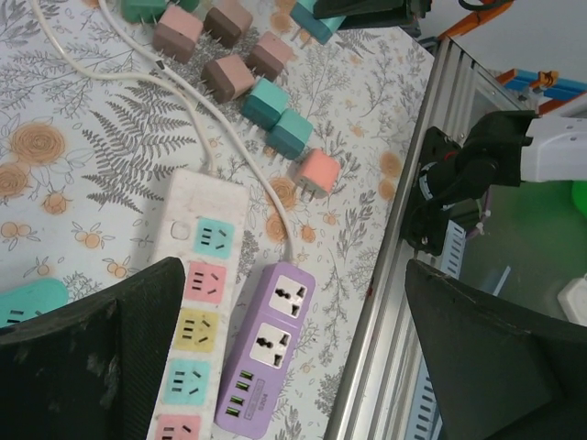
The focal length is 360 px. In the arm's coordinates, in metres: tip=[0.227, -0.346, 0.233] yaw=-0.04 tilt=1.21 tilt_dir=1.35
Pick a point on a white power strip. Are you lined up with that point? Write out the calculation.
White power strip: at (203, 222)
Going straight down, the gripper lands at: (202, 300)
Gap right in the image ≈ -0.005 m
Gap up in the image ≈ 0.071 m
Image right, in the arm's axes = (cos(yaw), sin(yaw)) = (cos(-0.04), sin(-0.04)) = (0.999, -0.040)
Image up, in the arm's axes = (-sin(yaw), cos(yaw)) = (0.040, 0.999)
Move = gap right × image right + gap up × image up = -0.005 × (0.999, -0.040) + 0.071 × (0.040, 0.999) = (-0.002, 0.071) m
Goal = tip + move = (0.227, -0.346) + (-0.002, 0.071) = (0.225, -0.275) m
Distance to move = √((-0.002)² + 0.071²) = 0.071 m
Lined up (within 0.02 m)? 0.071 ≥ 0.02, so no
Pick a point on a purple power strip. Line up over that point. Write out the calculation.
Purple power strip: at (255, 368)
Going straight down, the gripper lands at: (202, 300)
Gap right in the image ≈ 0.053 m
Gap up in the image ≈ -0.059 m
Image right, in the arm's axes = (cos(yaw), sin(yaw)) = (cos(-0.04), sin(-0.04)) = (0.999, -0.040)
Image up, in the arm's axes = (-sin(yaw), cos(yaw)) = (0.040, 0.999)
Move = gap right × image right + gap up × image up = 0.053 × (0.999, -0.040) + (-0.059) × (0.040, 0.999) = (0.051, -0.061) m
Goal = tip + move = (0.227, -0.346) + (0.051, -0.061) = (0.278, -0.407) m
Distance to move = √(0.051² + (-0.061)²) = 0.080 m
Lined up before moving (within 0.02 m)? 0.080 ≥ 0.02, so no
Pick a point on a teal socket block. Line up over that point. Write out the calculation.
Teal socket block: at (263, 107)
Going straight down, the gripper lands at: (202, 300)
Gap right in the image ≈ 0.053 m
Gap up in the image ≈ 0.215 m
Image right, in the arm's axes = (cos(yaw), sin(yaw)) = (cos(-0.04), sin(-0.04)) = (0.999, -0.040)
Image up, in the arm's axes = (-sin(yaw), cos(yaw)) = (0.040, 0.999)
Move = gap right × image right + gap up × image up = 0.053 × (0.999, -0.040) + 0.215 × (0.040, 0.999) = (0.062, 0.213) m
Goal = tip + move = (0.227, -0.346) + (0.062, 0.213) = (0.289, -0.133) m
Distance to move = √(0.062² + 0.213²) = 0.222 m
Lined up before moving (within 0.02 m)? 0.222 ≥ 0.02, so no
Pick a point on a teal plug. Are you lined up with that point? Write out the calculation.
Teal plug: at (321, 29)
Going straight down, the gripper lands at: (202, 300)
Gap right in the image ≈ 0.075 m
Gap up in the image ≈ 0.246 m
Image right, in the arm's axes = (cos(yaw), sin(yaw)) = (cos(-0.04), sin(-0.04)) = (0.999, -0.040)
Image up, in the arm's axes = (-sin(yaw), cos(yaw)) = (0.040, 0.999)
Move = gap right × image right + gap up × image up = 0.075 × (0.999, -0.040) + 0.246 × (0.040, 0.999) = (0.085, 0.243) m
Goal = tip + move = (0.227, -0.346) + (0.085, 0.243) = (0.312, -0.103) m
Distance to move = √(0.085² + 0.243²) = 0.257 m
Lined up (within 0.02 m)? 0.257 ≥ 0.02, so no
